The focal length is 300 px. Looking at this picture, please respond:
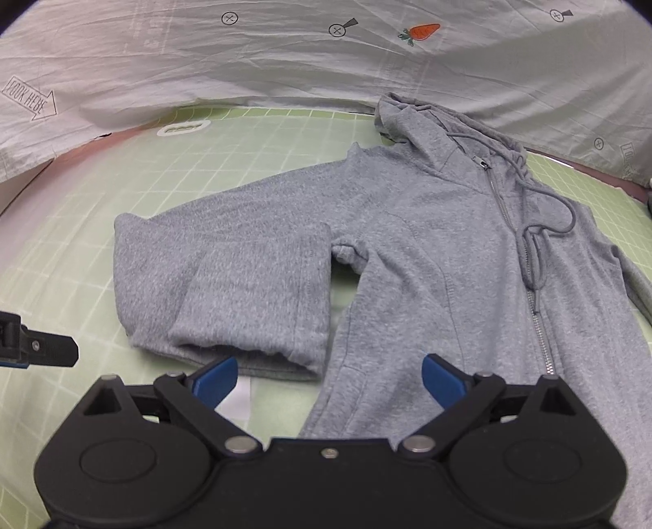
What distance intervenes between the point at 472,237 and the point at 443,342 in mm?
121

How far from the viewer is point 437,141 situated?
0.335 metres

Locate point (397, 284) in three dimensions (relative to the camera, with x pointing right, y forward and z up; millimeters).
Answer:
(43, 197, -1)

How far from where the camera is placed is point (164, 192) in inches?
11.70

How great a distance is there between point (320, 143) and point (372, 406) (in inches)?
13.66

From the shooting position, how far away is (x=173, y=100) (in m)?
0.417

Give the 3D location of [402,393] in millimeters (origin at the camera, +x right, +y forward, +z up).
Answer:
(37, 150, -59)

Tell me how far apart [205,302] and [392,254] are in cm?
13.6

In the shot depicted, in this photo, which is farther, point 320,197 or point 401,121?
point 401,121

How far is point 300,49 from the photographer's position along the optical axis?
0.411m

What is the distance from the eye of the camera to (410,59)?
411 millimetres

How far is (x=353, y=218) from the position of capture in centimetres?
25.7

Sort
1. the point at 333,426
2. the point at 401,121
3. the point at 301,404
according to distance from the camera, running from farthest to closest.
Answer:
1. the point at 401,121
2. the point at 301,404
3. the point at 333,426

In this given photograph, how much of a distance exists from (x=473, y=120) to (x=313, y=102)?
11.37 inches

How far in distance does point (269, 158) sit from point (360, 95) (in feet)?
0.835

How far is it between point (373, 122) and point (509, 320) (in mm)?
398

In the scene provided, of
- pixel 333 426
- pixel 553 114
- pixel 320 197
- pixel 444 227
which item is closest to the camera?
pixel 333 426

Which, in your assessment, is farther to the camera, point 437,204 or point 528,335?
point 437,204

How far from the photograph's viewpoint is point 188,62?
15.62 inches

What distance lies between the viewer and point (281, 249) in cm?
21.7

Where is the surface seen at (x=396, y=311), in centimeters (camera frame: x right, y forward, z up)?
(3.9, 18.6, -1.8)

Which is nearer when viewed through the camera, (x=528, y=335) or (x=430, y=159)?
(x=528, y=335)

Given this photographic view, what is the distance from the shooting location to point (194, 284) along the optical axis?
0.193 meters
